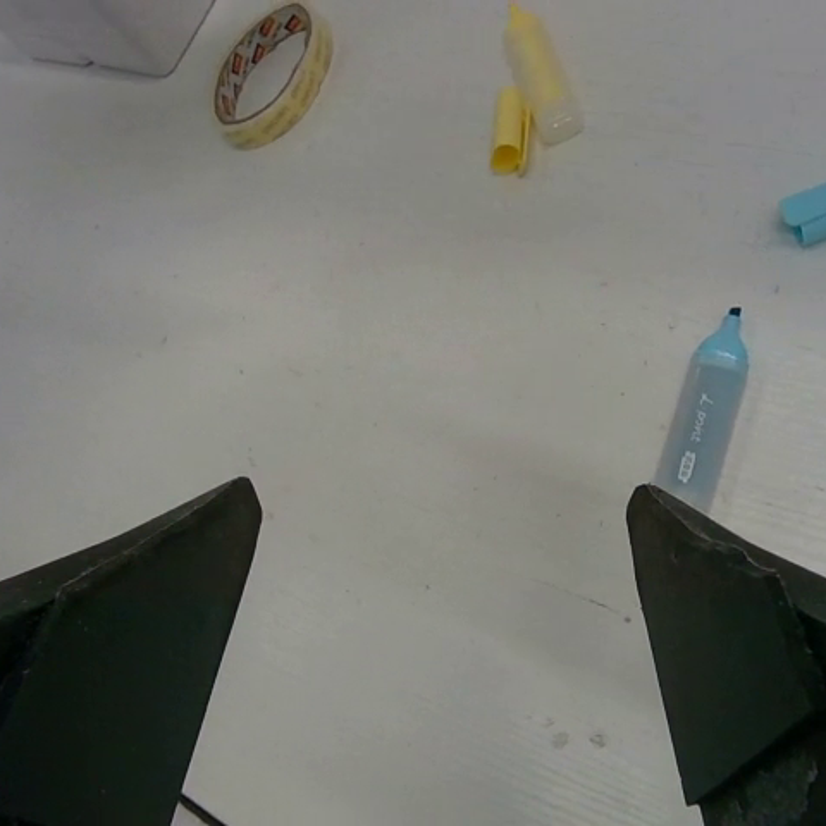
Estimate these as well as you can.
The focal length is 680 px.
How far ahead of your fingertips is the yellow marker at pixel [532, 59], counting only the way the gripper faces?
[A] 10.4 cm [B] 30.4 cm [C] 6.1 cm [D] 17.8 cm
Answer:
[B] 30.4 cm
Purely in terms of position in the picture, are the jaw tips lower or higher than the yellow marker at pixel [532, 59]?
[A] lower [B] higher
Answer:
[A] lower
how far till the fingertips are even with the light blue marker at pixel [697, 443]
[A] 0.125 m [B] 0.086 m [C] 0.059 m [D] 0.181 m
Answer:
[B] 0.086 m
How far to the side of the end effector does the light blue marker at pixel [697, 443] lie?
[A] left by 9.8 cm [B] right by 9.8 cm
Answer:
[B] right by 9.8 cm
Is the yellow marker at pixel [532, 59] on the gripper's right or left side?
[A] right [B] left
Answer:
[A] right
